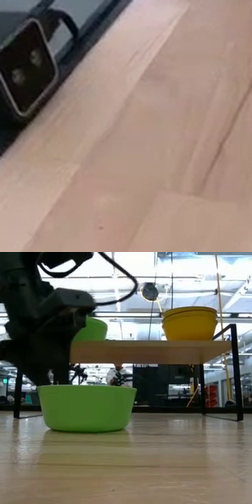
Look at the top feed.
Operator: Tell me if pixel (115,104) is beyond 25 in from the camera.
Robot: no
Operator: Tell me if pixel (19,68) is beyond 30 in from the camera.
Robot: no
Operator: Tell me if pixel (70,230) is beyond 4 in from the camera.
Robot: yes
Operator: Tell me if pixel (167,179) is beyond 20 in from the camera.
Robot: no
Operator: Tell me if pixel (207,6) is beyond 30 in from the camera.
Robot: no
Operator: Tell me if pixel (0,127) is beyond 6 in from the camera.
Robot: yes
